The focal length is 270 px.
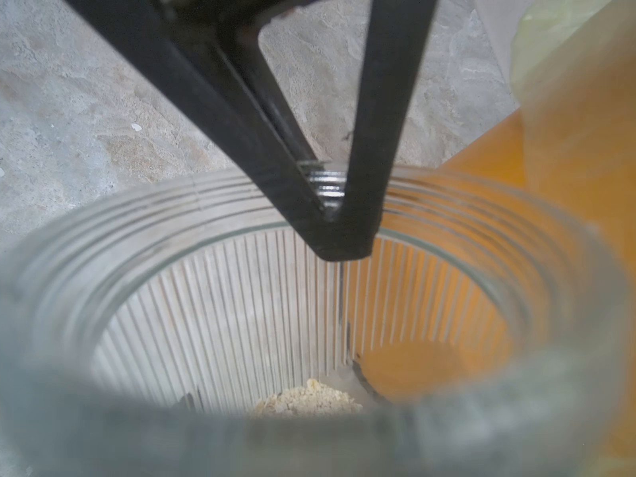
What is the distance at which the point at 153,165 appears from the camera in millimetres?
262

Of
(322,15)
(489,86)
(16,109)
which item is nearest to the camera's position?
(16,109)

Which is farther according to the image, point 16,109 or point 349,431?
point 16,109

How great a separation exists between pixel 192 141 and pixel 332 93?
7.72 inches

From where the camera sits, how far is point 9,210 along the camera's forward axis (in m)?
0.212

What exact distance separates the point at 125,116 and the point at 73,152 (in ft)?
0.188

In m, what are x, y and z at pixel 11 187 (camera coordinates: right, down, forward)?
(-0.258, -0.040, 0.217)

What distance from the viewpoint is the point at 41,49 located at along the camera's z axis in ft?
0.846

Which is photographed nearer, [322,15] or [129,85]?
[129,85]

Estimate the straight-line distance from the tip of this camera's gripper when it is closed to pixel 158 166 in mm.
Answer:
261

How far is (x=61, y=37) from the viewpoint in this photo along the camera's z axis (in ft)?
0.879

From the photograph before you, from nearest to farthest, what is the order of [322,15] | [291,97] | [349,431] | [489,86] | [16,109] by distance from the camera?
[349,431], [16,109], [291,97], [322,15], [489,86]

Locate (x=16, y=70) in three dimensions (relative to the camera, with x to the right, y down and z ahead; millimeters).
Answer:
(-279, -145, 245)

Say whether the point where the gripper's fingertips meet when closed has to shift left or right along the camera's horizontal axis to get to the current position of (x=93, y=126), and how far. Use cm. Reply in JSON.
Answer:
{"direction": "left", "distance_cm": 21.3}

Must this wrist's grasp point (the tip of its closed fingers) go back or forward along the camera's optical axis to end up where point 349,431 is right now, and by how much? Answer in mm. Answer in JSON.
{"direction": "back", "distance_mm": 20}

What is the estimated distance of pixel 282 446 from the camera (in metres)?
0.069

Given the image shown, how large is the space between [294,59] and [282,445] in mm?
405

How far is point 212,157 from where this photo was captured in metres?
0.285

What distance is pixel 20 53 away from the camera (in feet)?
0.822

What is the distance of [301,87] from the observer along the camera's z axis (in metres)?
0.357

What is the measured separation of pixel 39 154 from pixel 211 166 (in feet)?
0.470

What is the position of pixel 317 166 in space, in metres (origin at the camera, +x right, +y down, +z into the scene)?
(0.000, -0.021, 0.088)

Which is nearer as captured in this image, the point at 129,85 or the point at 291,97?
the point at 129,85

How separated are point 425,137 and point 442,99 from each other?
0.299ft

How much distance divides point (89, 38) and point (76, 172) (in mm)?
144

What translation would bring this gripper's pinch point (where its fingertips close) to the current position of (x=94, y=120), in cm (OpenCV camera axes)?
(-21.4, -16.1, 16.3)

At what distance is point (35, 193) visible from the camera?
0.728 ft
